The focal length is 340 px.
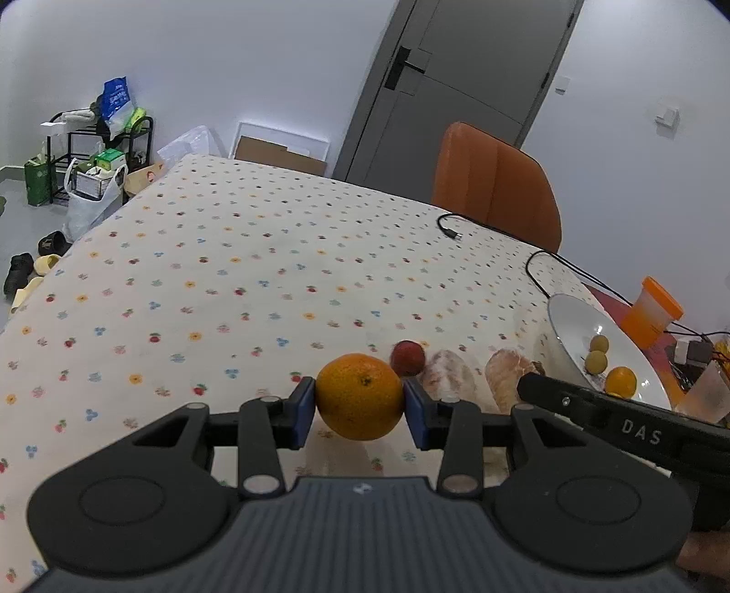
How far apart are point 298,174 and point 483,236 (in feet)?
0.98

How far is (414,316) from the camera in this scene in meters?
0.28

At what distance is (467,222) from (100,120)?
1697 millimetres

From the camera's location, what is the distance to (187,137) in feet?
4.00

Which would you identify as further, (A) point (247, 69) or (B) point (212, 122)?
(B) point (212, 122)

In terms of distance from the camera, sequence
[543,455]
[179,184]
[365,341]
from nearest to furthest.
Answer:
1. [543,455]
2. [365,341]
3. [179,184]

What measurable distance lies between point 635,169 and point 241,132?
167.7 centimetres

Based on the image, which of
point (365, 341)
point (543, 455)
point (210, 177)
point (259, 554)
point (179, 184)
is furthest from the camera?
point (210, 177)

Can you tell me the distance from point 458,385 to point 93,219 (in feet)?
5.12

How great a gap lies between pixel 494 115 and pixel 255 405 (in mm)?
1815

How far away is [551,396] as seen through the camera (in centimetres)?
14.4

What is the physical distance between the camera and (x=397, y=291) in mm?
297

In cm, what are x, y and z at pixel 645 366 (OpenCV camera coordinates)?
(35.3, 7.6, 30.8)

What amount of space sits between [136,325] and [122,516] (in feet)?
0.53

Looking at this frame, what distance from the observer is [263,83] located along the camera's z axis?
1.28 m

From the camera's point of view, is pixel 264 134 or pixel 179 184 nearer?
pixel 179 184

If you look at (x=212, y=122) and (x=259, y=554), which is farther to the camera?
(x=212, y=122)

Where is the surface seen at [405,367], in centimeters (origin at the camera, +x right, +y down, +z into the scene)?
(2.8, 3.9, 21.1)

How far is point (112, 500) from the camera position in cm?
4.4

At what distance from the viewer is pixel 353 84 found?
4.388 ft

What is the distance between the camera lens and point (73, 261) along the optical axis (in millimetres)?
183

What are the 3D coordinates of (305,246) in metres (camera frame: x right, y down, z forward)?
(-0.051, -0.053, 0.304)

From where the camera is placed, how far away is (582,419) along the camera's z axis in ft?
0.41
